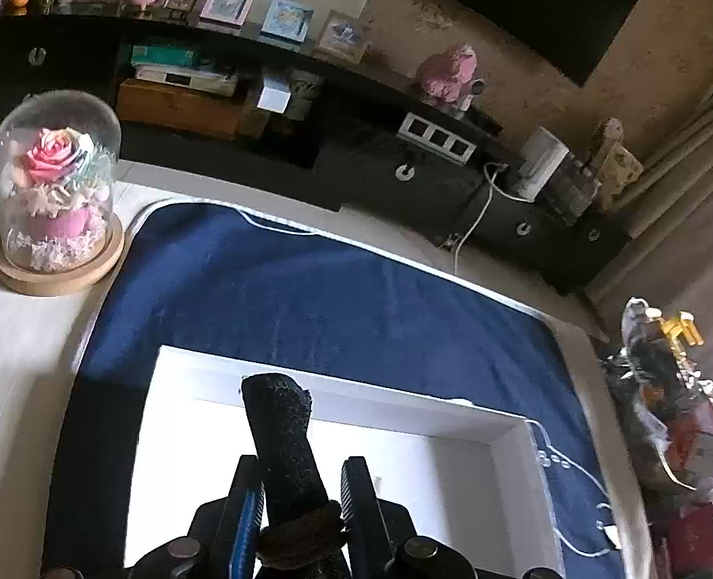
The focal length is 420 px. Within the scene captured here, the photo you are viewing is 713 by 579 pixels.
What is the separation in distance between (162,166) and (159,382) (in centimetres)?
105.7

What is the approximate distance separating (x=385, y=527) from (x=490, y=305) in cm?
48.6

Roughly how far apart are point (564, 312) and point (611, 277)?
15.72 inches

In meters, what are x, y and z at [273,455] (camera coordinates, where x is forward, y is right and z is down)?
(0.098, -0.021, 0.042)

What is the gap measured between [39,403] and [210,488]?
0.127 m

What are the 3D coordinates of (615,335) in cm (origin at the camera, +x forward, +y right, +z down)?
(164.9, 120.4, 14.9)

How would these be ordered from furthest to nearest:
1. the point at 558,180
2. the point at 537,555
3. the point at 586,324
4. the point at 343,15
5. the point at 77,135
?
the point at 586,324 > the point at 558,180 > the point at 343,15 > the point at 537,555 > the point at 77,135

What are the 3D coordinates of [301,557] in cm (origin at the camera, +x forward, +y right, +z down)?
(8.7, -1.2, 6.6)

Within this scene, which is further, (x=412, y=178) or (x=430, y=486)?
(x=412, y=178)

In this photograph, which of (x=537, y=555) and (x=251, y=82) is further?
(x=251, y=82)

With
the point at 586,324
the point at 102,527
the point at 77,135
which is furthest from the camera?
the point at 586,324

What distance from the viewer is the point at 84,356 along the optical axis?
234mm

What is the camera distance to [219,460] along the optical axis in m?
0.234

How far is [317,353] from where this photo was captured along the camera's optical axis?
33.8 cm

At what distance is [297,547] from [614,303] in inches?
78.76

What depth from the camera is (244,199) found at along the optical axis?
112.5 cm

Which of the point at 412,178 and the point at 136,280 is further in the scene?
the point at 412,178

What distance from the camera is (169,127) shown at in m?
1.056

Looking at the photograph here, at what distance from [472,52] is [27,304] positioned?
50.62 inches

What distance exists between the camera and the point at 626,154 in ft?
4.438

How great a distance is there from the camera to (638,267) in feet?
5.203

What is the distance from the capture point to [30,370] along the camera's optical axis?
21.2 centimetres

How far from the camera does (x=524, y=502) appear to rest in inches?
11.58
